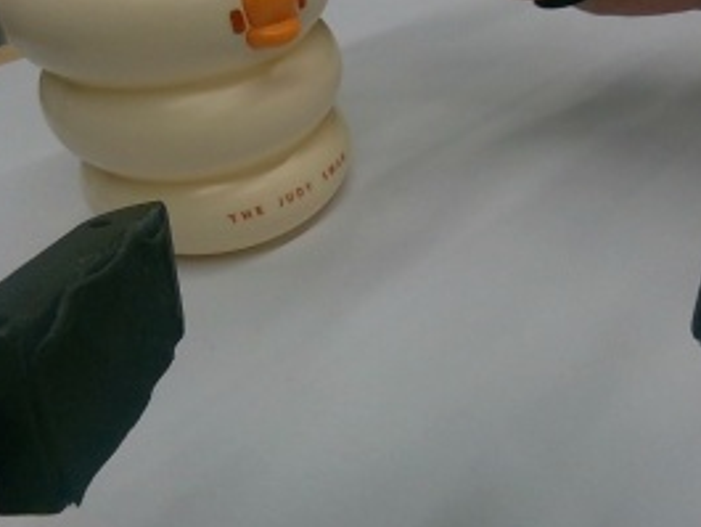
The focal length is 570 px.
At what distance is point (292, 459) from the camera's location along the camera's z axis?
0.495ft

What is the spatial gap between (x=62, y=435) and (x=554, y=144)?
0.236 meters

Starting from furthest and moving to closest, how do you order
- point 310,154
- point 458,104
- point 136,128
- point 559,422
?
point 458,104 > point 310,154 > point 136,128 > point 559,422

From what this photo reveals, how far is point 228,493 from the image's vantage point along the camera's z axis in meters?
0.146

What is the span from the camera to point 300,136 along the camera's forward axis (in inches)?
7.61

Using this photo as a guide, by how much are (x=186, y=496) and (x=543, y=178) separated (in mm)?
177

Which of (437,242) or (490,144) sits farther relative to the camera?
(490,144)

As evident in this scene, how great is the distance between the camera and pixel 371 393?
164 mm

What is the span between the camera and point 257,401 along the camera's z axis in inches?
6.52

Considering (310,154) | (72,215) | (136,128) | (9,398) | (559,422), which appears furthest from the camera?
(72,215)

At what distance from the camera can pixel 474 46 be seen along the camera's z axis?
0.349 metres

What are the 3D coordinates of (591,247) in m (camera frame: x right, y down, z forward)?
(0.087, -0.006, 0.201)

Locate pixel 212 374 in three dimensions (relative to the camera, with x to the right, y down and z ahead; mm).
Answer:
(-40, 33, 174)

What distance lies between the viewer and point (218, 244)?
0.201 metres

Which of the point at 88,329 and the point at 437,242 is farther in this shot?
the point at 437,242

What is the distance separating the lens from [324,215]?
229 mm

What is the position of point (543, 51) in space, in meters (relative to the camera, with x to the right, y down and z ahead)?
(0.117, -0.128, 0.334)

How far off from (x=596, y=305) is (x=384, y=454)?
0.085 metres

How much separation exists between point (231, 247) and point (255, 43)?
0.072 metres

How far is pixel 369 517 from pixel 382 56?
0.281m

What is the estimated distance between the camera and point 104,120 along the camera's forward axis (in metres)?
0.176

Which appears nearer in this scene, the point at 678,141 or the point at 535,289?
the point at 535,289

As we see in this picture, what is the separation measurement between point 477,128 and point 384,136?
4.5 centimetres
